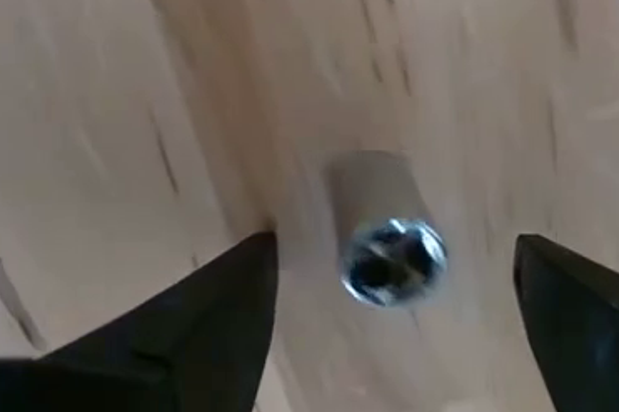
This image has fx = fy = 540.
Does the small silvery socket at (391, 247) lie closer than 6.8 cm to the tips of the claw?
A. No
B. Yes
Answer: B
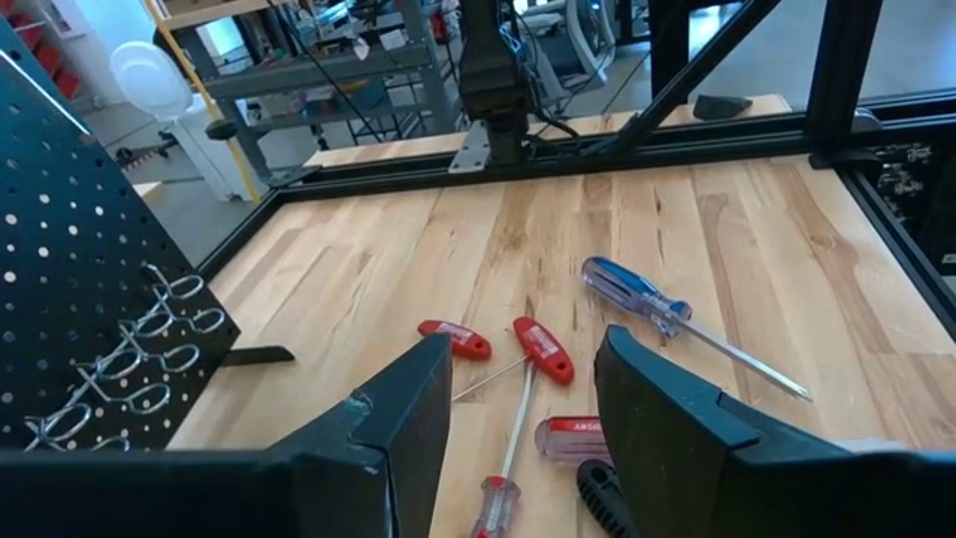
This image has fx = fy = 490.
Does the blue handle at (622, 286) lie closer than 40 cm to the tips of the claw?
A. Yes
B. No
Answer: A
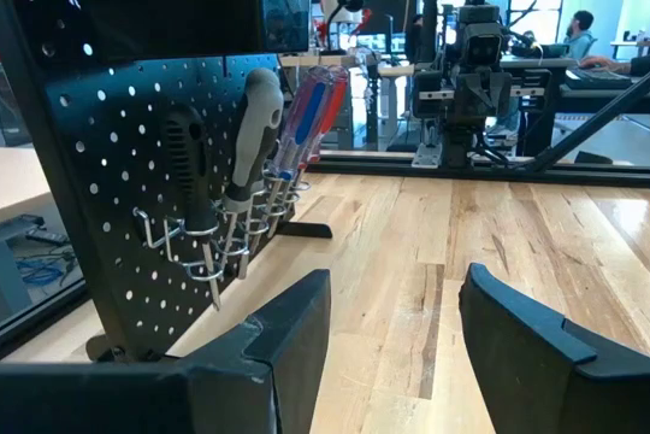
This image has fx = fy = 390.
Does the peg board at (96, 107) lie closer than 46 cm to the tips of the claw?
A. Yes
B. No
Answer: A
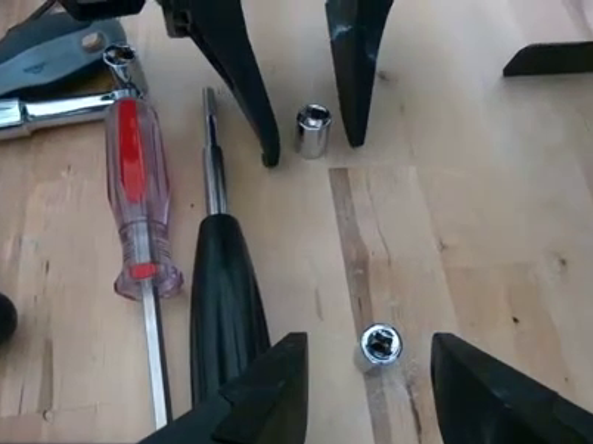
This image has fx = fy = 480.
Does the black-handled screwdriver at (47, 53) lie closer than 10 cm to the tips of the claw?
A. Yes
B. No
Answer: B
